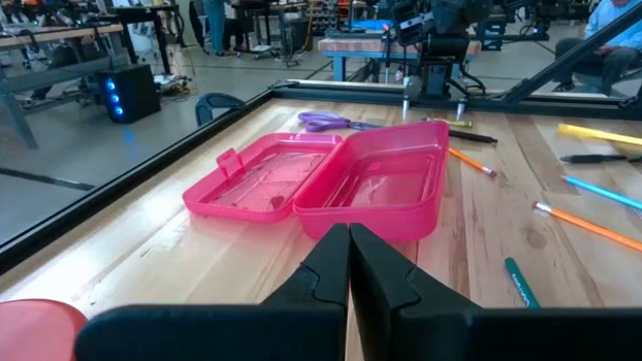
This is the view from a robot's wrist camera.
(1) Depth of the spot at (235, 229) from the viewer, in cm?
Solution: 35.6 centimeters
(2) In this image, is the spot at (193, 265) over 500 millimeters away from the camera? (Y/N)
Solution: N
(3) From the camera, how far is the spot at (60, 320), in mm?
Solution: 229 millimeters
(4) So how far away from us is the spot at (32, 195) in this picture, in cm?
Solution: 201.9 centimeters
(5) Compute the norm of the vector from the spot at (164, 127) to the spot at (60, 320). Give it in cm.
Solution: 306.9 centimeters
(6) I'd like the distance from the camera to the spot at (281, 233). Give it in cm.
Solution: 34.8 centimeters
